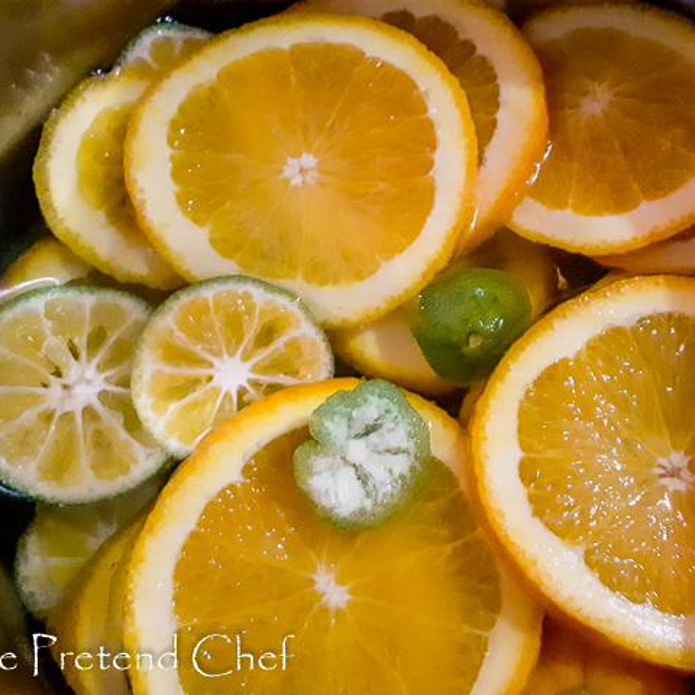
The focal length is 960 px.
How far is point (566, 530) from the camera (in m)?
0.177
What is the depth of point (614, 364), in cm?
18.4
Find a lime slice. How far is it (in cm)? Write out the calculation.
Location: (58, 396)
Edge pixels: (44, 291), (70, 500)
Size in pixels = √((70 − 44)² + (500 − 291)²) = 211 px
True size ≈ 4.4 cm
Depth = focal length × true size / size in pixels = 960 × 4.4 / 211 = 20.0 cm
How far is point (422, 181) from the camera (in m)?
0.195
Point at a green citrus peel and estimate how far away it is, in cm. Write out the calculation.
Location: (362, 455)
Edge pixels: (332, 523), (394, 385)
Size in pixels = √((394 − 332)² + (523 − 385)²) = 151 px
True size ≈ 2.8 cm
Depth = focal length × true size / size in pixels = 960 × 2.8 / 151 = 17.8 cm
